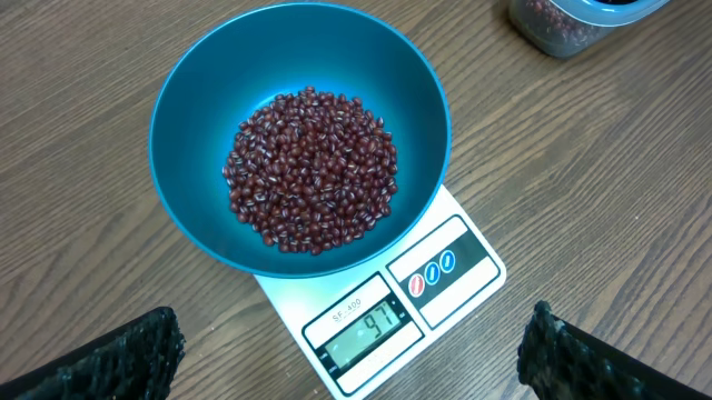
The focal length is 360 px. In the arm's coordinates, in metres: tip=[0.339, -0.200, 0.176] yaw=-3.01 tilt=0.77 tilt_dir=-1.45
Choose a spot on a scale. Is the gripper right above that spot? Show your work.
Scale: at (364, 315)
Going straight down, the gripper lands at: (354, 322)
Gap right in the image ≈ 0.007 m
Gap up in the image ≈ 0.005 m
Image right, in the arm's axes = (cos(yaw), sin(yaw)) = (cos(-3.01), sin(-3.01)) = (-0.991, -0.131)
Image up, in the arm's axes = (-sin(yaw), cos(yaw)) = (0.131, -0.991)
Move = gap right * image right + gap up * image up = 0.007 * (-0.991, -0.131) + 0.005 * (0.131, -0.991) = (-0.006, -0.006) m
New position = tip + move = (0.339, -0.200) + (-0.006, -0.006) = (0.333, -0.206) m
Length of the move = sqrt((-0.006)^2 + (-0.006)^2) = 0.008 m
Lined up (within 0.02 m)? 0.008 < 0.02, so yes
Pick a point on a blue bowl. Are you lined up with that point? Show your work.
Blue bowl: at (290, 46)
Going straight down, the gripper lands at: (354, 322)
Gap right in the image ≈ -0.045 m
Gap up in the image ≈ 0.179 m
Image right, in the arm's axes = (cos(yaw), sin(yaw)) = (cos(-3.01), sin(-3.01)) = (-0.991, -0.131)
Image up, in the arm's axes = (-sin(yaw), cos(yaw)) = (0.131, -0.991)
Move = gap right * image right + gap up * image up = -0.045 * (-0.991, -0.131) + 0.179 * (0.131, -0.991) = (0.068, -0.171) m
New position = tip + move = (0.339, -0.200) + (0.068, -0.171) = (0.407, -0.371) m
Length of the move = sqrt(0.068^2 + (-0.171)^2) = 0.184 m
Lined up (within 0.02 m)? 0.184 >= 0.02, so no
